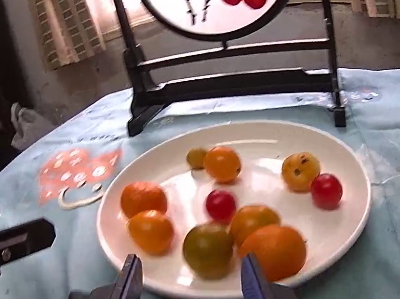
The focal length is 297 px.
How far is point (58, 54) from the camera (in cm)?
101.6
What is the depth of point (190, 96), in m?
0.507
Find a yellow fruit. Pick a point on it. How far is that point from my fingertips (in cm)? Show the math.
Where the fingertips would meet: at (196, 268), depth ≈ 12.9 cm
Yellow fruit: at (300, 172), depth ≈ 26.3 cm
Ahead = object depth - fingertip depth = 26.3 - 12.9 = 13.4 cm
Right of the fingertips ≈ 9.8 cm
Down from the fingertips ≈ -5.0 cm
Straight-line distance = sqrt(ahead^2 + right^2 + down^2) = sqrt(13.4^2 + 9.8^2 + (-5.0)^2) = 17.3 cm
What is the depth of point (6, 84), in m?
1.324
